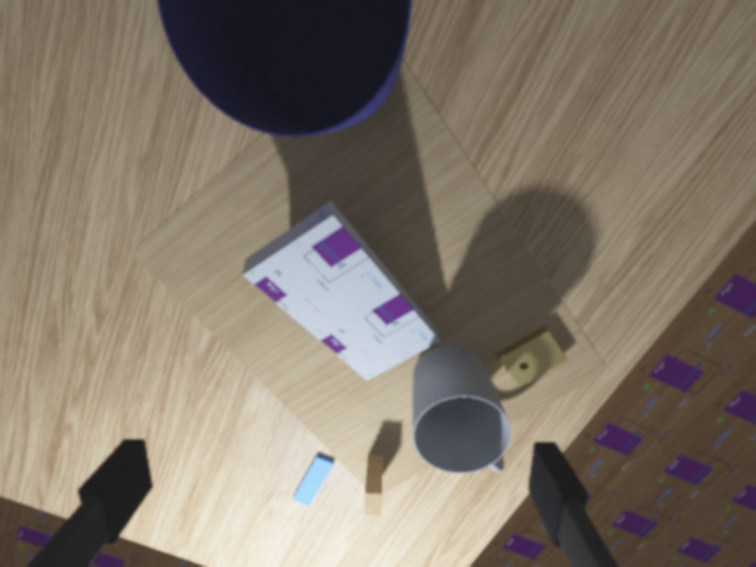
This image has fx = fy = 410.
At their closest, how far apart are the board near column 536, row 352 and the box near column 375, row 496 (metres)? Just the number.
0.194
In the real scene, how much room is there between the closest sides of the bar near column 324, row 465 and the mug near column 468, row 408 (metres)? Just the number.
0.150
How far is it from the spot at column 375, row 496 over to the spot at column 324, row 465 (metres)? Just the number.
0.088
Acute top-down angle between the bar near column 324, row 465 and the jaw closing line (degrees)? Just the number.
65
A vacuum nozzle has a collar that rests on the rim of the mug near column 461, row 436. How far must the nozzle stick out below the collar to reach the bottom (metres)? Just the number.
0.094
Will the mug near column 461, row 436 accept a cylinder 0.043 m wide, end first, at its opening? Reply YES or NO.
YES
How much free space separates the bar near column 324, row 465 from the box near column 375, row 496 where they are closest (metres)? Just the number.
0.043
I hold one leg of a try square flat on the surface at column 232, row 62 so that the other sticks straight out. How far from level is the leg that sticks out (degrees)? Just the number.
1
